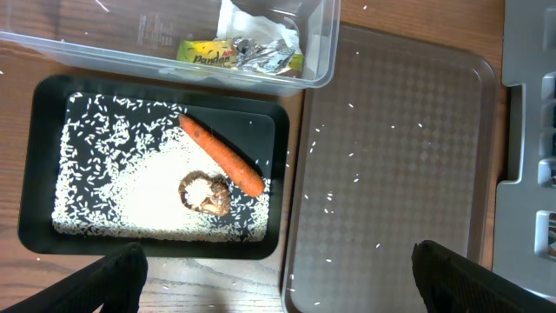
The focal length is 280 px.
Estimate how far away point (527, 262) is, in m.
0.389
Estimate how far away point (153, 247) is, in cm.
34.0
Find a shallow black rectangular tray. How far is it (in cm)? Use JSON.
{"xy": [217, 109], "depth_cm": 35.9}
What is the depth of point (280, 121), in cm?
37.2
